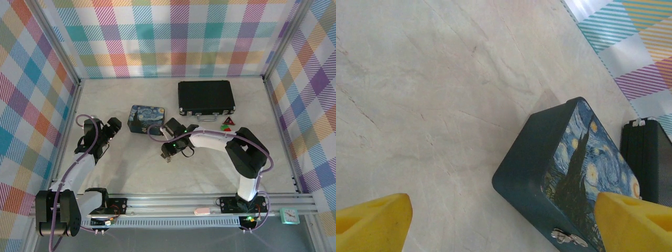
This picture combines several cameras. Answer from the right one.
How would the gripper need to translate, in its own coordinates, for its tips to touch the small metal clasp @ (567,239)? Right: 2.6 in, down: 4.8 in and forward: 2.7 in.
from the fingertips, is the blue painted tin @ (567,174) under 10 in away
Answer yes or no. Yes.
